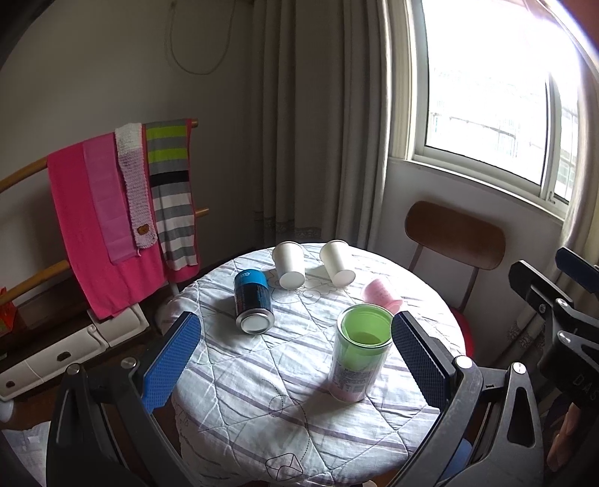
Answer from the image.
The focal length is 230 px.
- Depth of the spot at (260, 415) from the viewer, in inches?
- 9.2 inches
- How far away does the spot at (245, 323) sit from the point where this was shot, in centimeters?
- 34.0 centimeters
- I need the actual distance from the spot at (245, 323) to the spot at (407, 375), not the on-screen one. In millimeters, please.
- 264 millimeters
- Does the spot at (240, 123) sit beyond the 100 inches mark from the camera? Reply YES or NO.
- NO
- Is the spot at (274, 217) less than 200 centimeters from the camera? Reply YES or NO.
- YES
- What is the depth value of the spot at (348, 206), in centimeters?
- 98.5 centimeters
